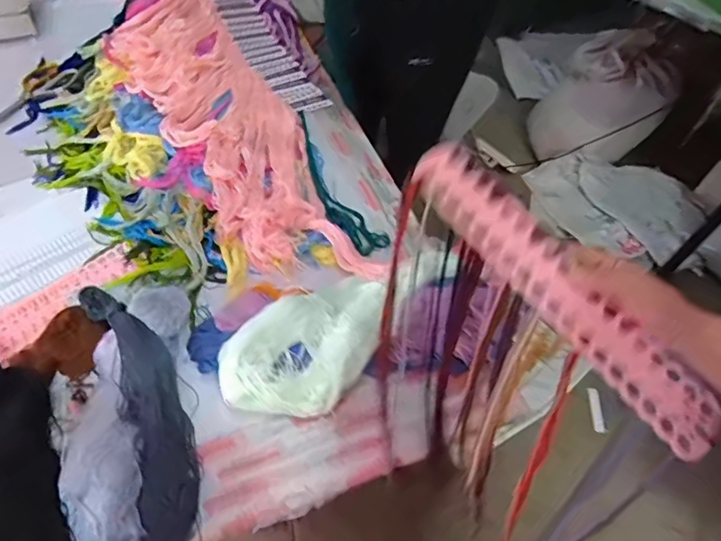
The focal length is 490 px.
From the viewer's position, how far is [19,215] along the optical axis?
2.570 feet

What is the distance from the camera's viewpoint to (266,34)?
3.750 ft

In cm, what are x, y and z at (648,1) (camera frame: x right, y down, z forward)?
(69.9, -65.4, 118.0)

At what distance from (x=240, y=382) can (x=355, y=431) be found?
6.66 inches

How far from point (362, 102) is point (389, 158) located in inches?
8.52

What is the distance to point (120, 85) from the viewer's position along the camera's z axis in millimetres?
959

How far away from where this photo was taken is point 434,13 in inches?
41.55

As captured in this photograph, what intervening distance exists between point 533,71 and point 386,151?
2.733 feet

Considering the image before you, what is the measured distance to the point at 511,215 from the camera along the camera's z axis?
396 millimetres

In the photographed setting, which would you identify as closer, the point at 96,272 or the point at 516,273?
the point at 516,273

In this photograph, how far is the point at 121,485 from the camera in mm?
567

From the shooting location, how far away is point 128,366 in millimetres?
628

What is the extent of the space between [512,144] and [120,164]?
134.3 centimetres

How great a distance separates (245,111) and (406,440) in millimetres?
674

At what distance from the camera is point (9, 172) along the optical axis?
884 mm

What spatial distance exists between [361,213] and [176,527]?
1.873 ft

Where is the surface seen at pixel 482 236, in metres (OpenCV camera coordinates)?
(0.095, -0.027, 0.376)

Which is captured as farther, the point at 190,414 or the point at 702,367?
the point at 190,414

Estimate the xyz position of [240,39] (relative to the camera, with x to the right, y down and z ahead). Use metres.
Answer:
(-0.279, -0.539, 1.131)

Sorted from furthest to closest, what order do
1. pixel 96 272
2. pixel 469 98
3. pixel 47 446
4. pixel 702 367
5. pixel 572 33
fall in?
pixel 572 33, pixel 469 98, pixel 96 272, pixel 47 446, pixel 702 367

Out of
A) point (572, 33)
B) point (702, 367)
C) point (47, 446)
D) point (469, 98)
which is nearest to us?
point (702, 367)

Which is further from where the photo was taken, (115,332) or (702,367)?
(115,332)

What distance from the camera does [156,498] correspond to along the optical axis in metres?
0.59
